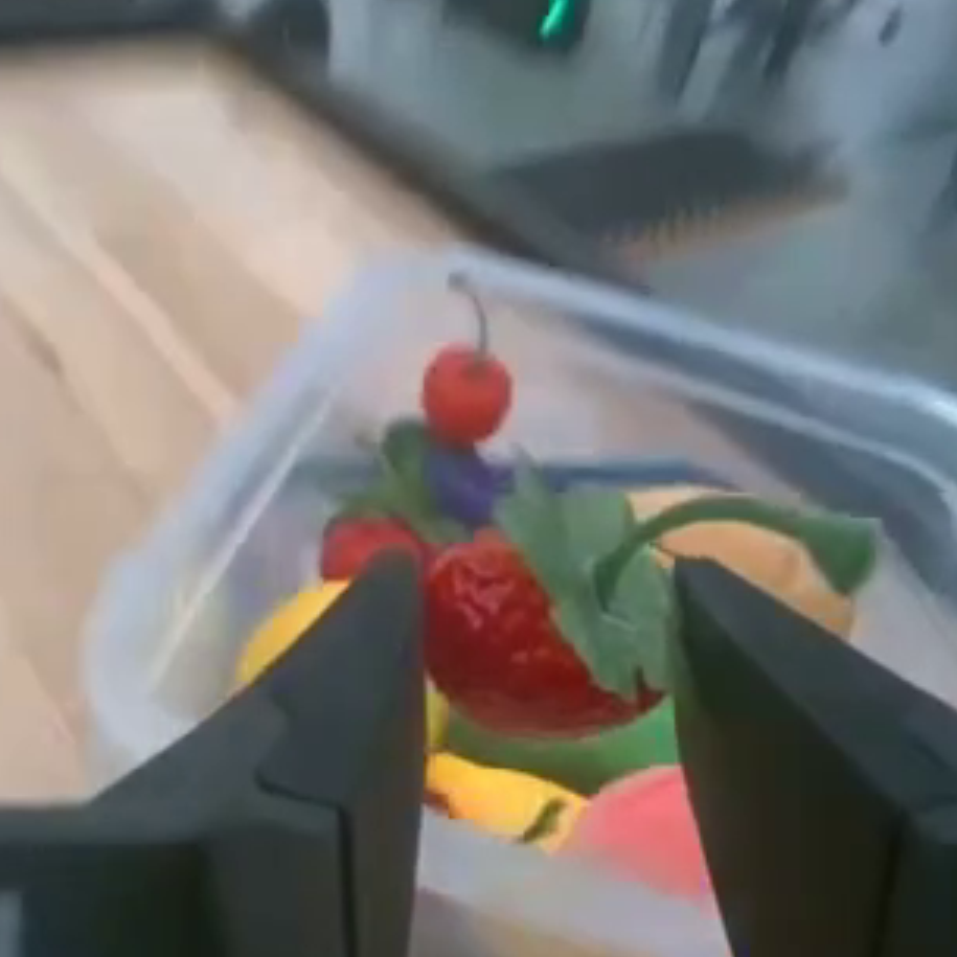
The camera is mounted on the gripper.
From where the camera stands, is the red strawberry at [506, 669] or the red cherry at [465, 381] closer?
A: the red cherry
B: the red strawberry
B: the red strawberry
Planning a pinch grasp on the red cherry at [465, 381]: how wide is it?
2.5 centimetres
